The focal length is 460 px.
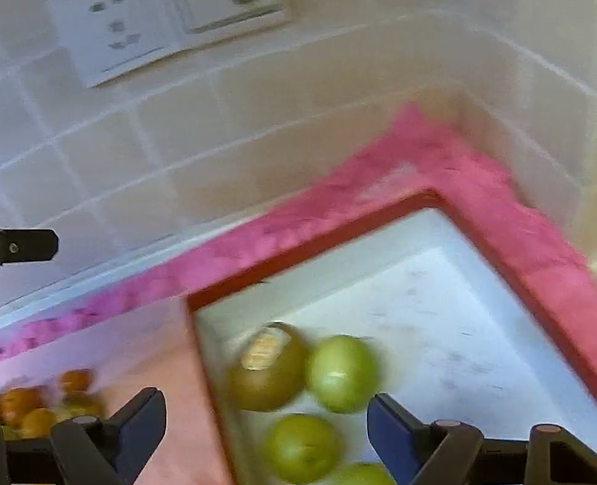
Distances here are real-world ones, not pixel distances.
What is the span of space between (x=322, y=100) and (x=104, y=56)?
194 millimetres

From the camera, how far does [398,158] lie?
0.449 metres

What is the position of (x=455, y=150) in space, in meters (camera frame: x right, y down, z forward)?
(0.156, -0.093, 0.438)

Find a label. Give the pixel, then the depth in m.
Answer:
[263,348], 0.308 m

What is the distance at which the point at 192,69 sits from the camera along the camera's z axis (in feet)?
1.184

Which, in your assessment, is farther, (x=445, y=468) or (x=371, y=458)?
(x=371, y=458)

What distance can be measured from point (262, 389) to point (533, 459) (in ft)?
0.820

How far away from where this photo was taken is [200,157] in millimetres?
414

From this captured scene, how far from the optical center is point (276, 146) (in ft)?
1.404

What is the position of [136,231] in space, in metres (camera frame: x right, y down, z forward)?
(-0.159, -0.013, 0.441)

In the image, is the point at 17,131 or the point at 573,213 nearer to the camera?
the point at 573,213

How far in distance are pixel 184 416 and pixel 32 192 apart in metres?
0.248

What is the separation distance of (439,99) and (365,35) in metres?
0.106

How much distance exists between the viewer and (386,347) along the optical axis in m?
0.343

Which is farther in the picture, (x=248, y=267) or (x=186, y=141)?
(x=186, y=141)

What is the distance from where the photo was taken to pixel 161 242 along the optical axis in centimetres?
45.6

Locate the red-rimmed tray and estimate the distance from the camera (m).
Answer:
[574, 345], 0.234 m

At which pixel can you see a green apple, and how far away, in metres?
[340, 373], 0.290 metres

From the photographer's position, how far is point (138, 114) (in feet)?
1.216

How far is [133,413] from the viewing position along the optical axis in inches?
4.12

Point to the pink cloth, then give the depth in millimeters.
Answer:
[175, 456], 309 millimeters
